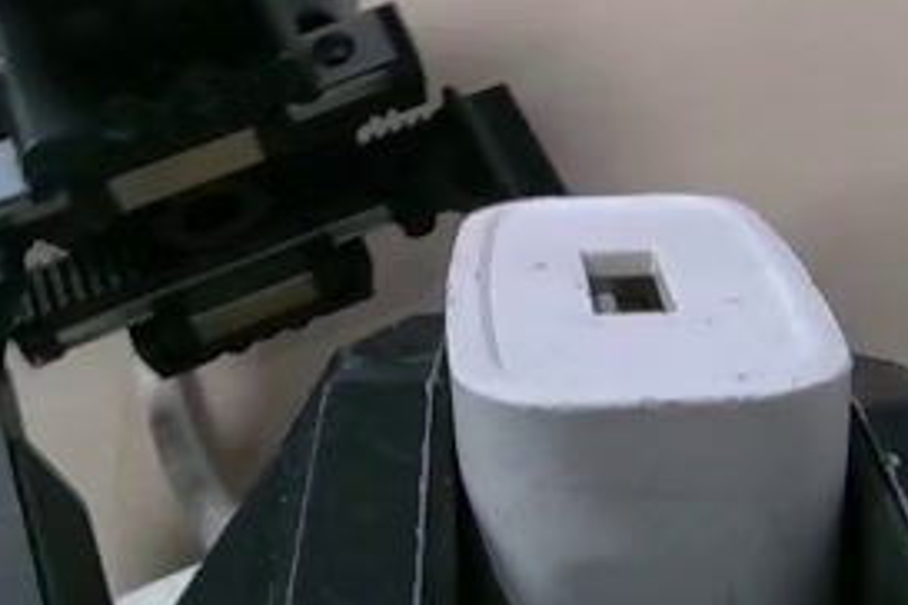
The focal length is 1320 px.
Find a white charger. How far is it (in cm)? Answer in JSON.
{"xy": [646, 350], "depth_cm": 7.1}
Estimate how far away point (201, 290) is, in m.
0.182
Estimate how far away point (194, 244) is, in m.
0.179
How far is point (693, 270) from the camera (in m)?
0.080
